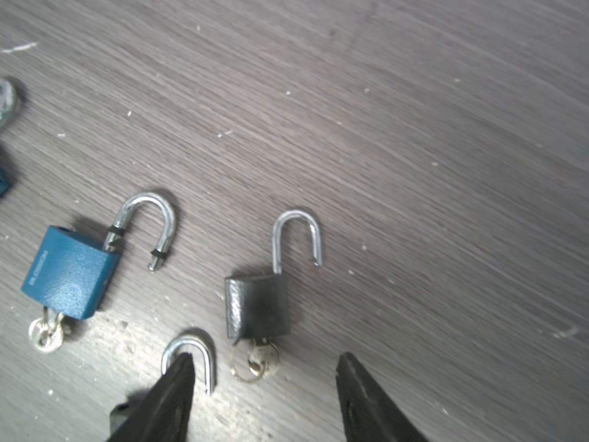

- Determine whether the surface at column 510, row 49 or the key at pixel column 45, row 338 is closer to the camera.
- the key at pixel column 45, row 338
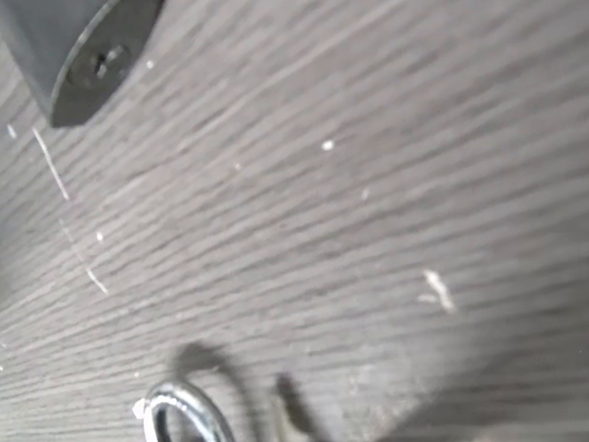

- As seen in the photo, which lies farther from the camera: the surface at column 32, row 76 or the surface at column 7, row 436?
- the surface at column 7, row 436
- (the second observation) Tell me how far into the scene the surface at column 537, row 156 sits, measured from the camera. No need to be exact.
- 2 in
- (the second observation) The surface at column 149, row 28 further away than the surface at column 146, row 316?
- no
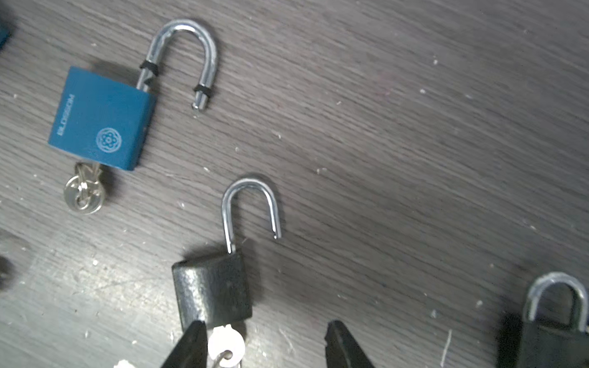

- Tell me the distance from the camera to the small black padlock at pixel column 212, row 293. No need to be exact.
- 5 in
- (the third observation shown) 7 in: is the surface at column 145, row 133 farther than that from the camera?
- no
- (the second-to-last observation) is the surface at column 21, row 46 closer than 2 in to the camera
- no
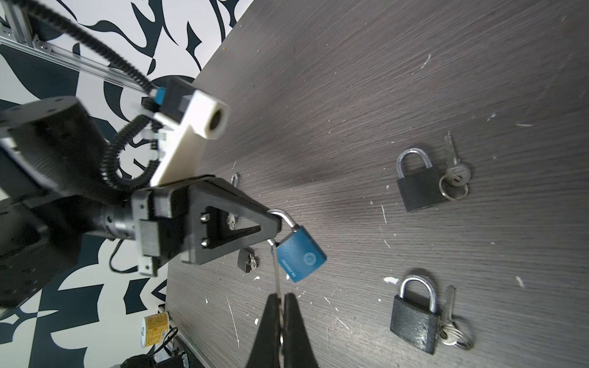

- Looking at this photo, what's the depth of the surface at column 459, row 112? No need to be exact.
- 7 in
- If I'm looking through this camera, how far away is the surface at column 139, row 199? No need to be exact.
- 6 in
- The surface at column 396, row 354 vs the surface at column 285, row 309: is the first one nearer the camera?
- no
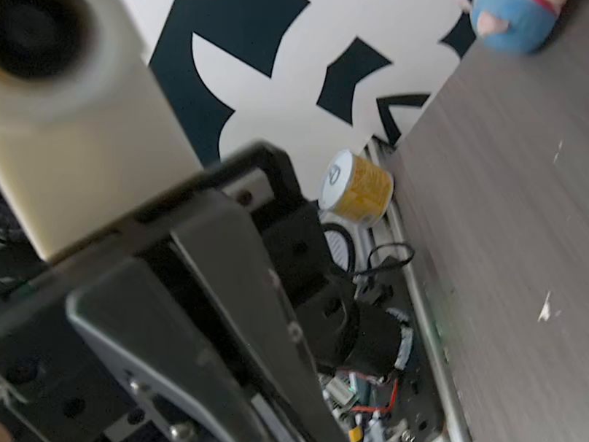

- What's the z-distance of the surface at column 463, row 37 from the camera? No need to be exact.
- 24 in
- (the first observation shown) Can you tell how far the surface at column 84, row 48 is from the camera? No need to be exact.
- 5 in
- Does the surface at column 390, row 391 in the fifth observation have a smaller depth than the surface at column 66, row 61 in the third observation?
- no
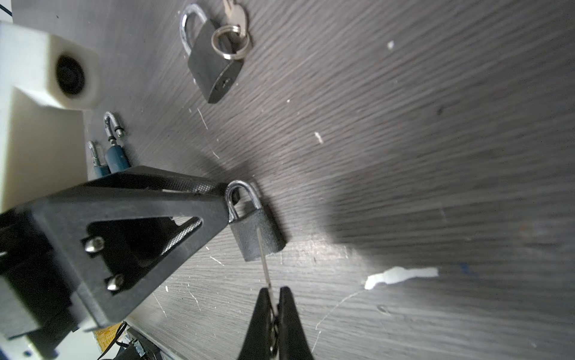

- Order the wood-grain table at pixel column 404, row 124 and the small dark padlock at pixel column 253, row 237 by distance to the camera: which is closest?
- the wood-grain table
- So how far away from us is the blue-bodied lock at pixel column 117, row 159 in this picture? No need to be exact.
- 10 in
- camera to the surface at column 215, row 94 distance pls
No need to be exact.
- 5 in
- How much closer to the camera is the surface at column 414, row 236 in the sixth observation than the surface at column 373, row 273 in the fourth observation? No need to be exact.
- 5 in
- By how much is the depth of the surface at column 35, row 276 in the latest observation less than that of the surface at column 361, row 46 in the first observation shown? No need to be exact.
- 3 in
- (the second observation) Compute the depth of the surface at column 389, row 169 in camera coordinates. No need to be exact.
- 3 in
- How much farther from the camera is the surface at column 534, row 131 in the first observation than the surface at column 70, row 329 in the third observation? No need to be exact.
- 1 in
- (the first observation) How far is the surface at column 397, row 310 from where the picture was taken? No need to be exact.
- 5 in
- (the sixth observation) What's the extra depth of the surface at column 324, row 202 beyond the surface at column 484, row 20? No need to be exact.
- 2 in
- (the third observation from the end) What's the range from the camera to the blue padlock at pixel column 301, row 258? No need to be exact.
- 7 in
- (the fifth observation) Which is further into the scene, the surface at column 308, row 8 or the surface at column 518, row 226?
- the surface at column 308, row 8
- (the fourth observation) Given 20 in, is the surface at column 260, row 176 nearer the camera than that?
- yes
